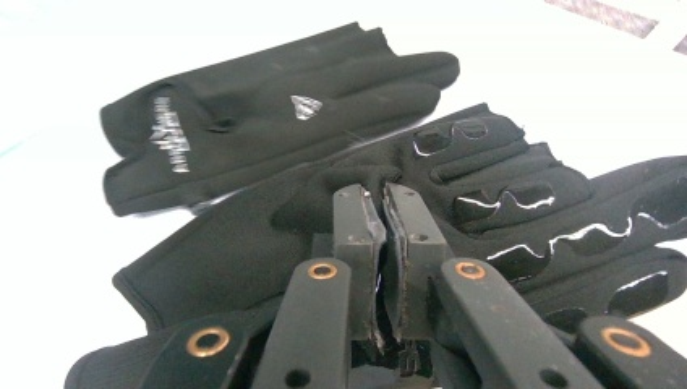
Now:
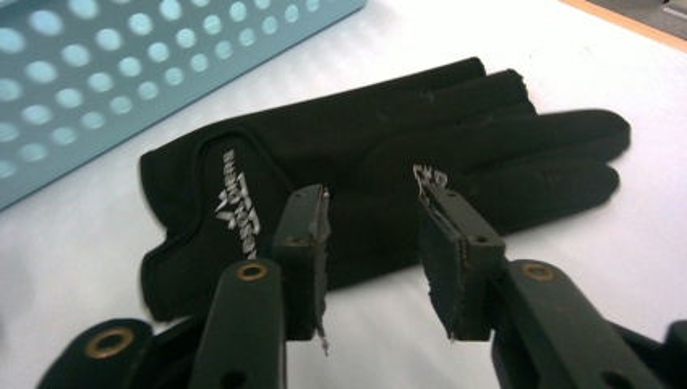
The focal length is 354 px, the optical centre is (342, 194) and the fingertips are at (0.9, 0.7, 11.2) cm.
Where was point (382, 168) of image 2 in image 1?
[273, 99]
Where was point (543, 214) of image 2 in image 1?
[383, 121]
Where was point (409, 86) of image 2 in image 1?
[302, 44]
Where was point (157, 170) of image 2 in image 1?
[113, 117]
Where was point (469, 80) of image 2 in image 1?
[347, 36]
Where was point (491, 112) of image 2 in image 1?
[359, 57]
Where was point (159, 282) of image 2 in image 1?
[116, 187]
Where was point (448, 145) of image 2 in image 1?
[321, 80]
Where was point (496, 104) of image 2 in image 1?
[364, 51]
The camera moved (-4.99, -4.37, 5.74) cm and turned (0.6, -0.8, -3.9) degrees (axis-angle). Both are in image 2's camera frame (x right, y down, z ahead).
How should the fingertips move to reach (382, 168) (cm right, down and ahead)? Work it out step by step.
Match in image 1: (273, 99)
Lens distortion: small
Corrected for the turn = (273, 99) rotated by (-0.6, 0.8, 3.9) degrees = (285, 99)
Disparity in x = 285 - 382 = -97 px
Pixels from centre = 285 - 342 = -57 px
Depth = (focal length * move right - pixels from centre * move ahead) / disparity = (354 * (-4.99) - (-57) * 5.74) / (-97) = (-1766.46 - (-327.18)) / (-97) = -1439.28 / (-97) = 14.8 cm
Right of the camera = (x - centre x) * depth / focal length = (382 - 342) * 14.8 / 354 = 1.7 cm
Down from the camera = (y - centre y) * depth / focal length = (168 - 194) * 14.8 / 354 = -1.1 cm
Offset = (right, down, depth) - fingertips = (1.7, -1.1, 14.8) - (0.9, 0.7, 11.2) = (0.8, -1.8, 3.6) cm
Between the fingers? no
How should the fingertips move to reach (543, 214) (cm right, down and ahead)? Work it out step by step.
Match in image 1: (383, 121)
Lens distortion: small
Corrected for the turn = (383, 121) rotated by (-0.6, 0.8, 3.9) degrees = (393, 128)
Disparity in x = 393 - 543 = -150 px
Pixels from centre = 393 - 342 = 51 px
Depth = (focal length * move right - pixels from centre * move ahead) / disparity = (354 * (-4.99) - 51 * 5.74) / (-150) = (-1766.46 - 292.74) / (-150) = -2059.2 / (-150) = 13.7 cm
Right of the camera = (x - centre x) * depth / focal length = (543 - 342) * 13.7 / 354 = 7.8 cm
Down from the camera = (y - centre y) * depth / focal length = (214 - 194) * 13.7 / 354 = 0.8 cm
Offset = (right, down, depth) - fingertips = (7.8, 0.8, 13.7) - (0.9, 0.7, 11.2) = (6.9, 0.1, 2.5) cm
Between the fingers? no
